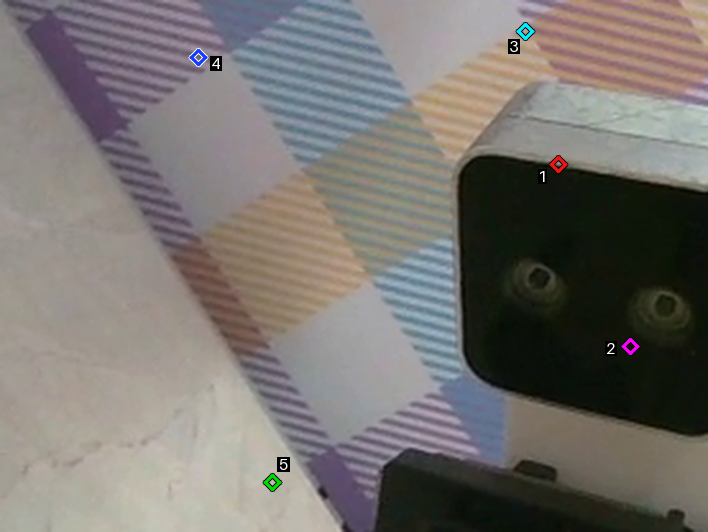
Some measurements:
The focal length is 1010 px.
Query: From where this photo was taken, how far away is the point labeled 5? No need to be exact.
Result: About 59 centimeters
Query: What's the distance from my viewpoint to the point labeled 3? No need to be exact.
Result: About 64 centimeters
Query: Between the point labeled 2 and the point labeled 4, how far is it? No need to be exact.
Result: About 60 centimeters
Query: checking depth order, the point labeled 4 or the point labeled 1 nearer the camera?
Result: The point labeled 1
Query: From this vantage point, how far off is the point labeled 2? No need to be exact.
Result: About 13 centimeters
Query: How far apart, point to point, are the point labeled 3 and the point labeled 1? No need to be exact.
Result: About 54 centimeters
